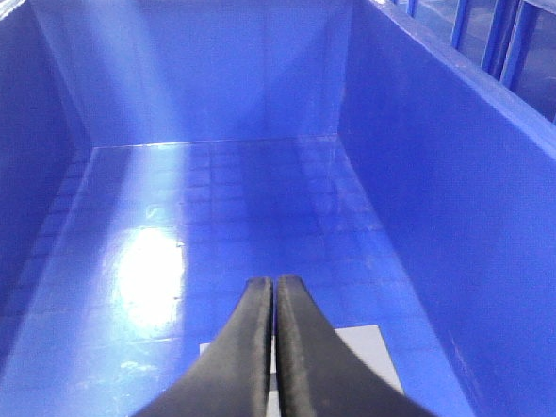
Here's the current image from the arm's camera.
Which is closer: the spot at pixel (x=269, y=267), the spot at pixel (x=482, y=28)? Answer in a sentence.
Between the spot at pixel (x=269, y=267) and the spot at pixel (x=482, y=28), the one that comes first in depth is the spot at pixel (x=269, y=267).

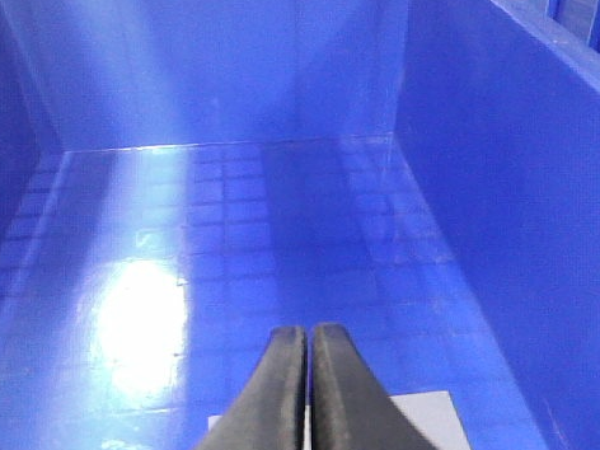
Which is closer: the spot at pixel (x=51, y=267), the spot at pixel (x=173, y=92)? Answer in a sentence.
Between the spot at pixel (x=51, y=267) and the spot at pixel (x=173, y=92), the one that comes first in depth is the spot at pixel (x=51, y=267).

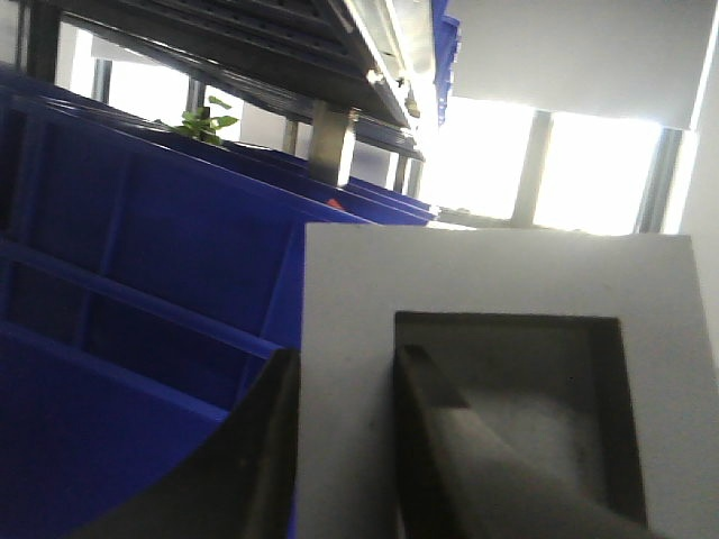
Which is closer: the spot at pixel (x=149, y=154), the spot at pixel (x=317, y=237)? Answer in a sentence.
Between the spot at pixel (x=149, y=154) and the spot at pixel (x=317, y=237), the one that comes first in depth is the spot at pixel (x=317, y=237).

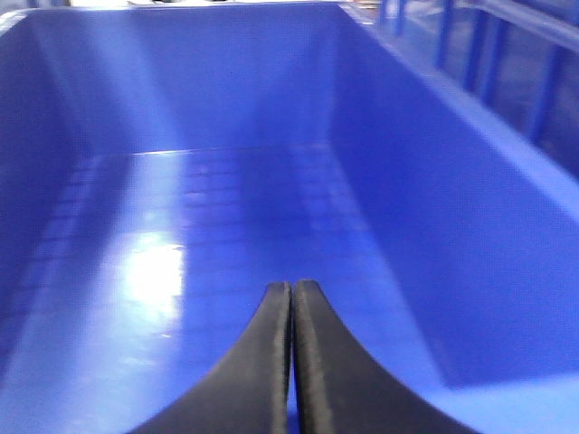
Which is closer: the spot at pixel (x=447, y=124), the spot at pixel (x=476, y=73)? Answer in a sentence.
Between the spot at pixel (x=447, y=124) and the spot at pixel (x=476, y=73), the one that comes first in depth is the spot at pixel (x=447, y=124).

